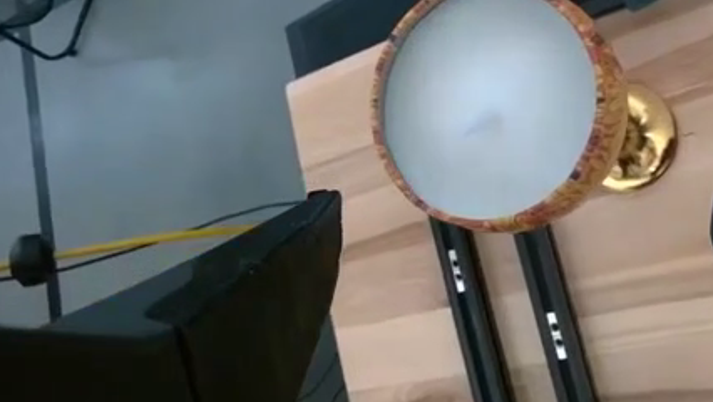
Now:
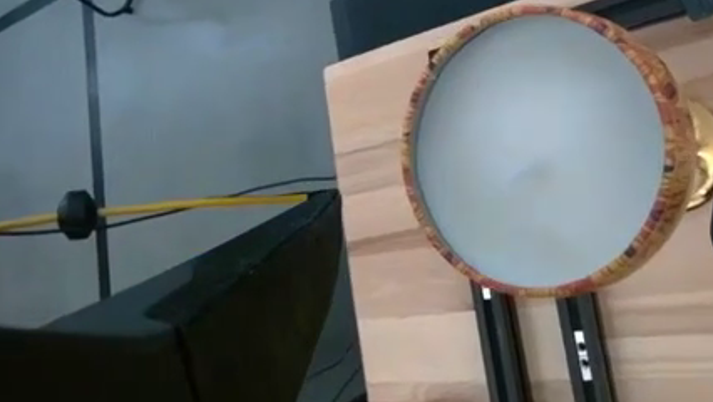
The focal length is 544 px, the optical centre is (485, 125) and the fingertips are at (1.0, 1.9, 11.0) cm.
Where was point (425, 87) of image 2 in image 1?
[389, 58]
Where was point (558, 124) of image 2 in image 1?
[506, 79]
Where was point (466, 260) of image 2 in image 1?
[432, 205]
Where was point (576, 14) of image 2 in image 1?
out of view
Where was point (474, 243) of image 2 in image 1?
[440, 192]
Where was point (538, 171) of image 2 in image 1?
[492, 122]
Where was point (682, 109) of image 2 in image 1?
[609, 56]
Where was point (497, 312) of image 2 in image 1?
[472, 301]
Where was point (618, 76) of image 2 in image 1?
[553, 31]
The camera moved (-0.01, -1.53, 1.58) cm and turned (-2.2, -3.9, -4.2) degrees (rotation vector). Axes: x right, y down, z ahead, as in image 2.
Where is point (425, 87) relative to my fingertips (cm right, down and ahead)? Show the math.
In image 1: (389, 58)
Lens distortion: small
Corrected for the turn = (389, 58) rotated by (2.2, 3.9, 4.2) degrees = (432, 32)
Shift in y = 32 − 87 = -55 px
Pixels from centre = 32 − 125 = -93 px
Depth = (focal length × move down − pixels from centre × move ahead) / shift = (544 × (-1.53) − (-93) × 1.58) / (-55) = (-832.32 − (-146.94)) / (-55) = -685.38 / (-55) = 12.5 cm
Right of the camera = (x − centre x) × depth / focal length = (425 − 485) × 12.5 / 544 = -1.4 cm
Down from the camera = (y − centre y) × depth / focal length = (87 − 125) × 12.5 / 544 = -0.9 cm
From the fingertips = (right, down, depth) − fingertips = (-1.4, -0.9, 12.5) − (1.0, 1.9, 11.0) = (-2.4, -2.8, 1.5) cm
Between the fingers? no
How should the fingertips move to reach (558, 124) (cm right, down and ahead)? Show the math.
In image 1: (506, 79)
Lens distortion: small
Corrected for the turn = (506, 79) rotated by (2.2, 3.9, 4.2) degrees = (547, 61)
Shift in y = 61 − 124 = -63 px
Pixels from centre = 61 − 125 = -64 px
Depth = (focal length × move down − pixels from centre × move ahead) / shift = (544 × (-1.53) − (-64) × 1.58) / (-63) = (-832.32 − (-101.12)) / (-63) = -731.2 / (-63) = 11.6 cm
Right of the camera = (x − centre x) × depth / focal length = (558 − 485) × 11.6 / 544 = 1.6 cm
Down from the camera = (y − centre y) × depth / focal length = (124 − 125) × 11.6 / 544 = 0.0 cm
From the fingertips = (right, down, depth) − fingertips = (1.6, 0.0, 11.6) − (1.0, 1.9, 11.0) = (0.6, -1.9, 0.6) cm
Between the fingers? maybe
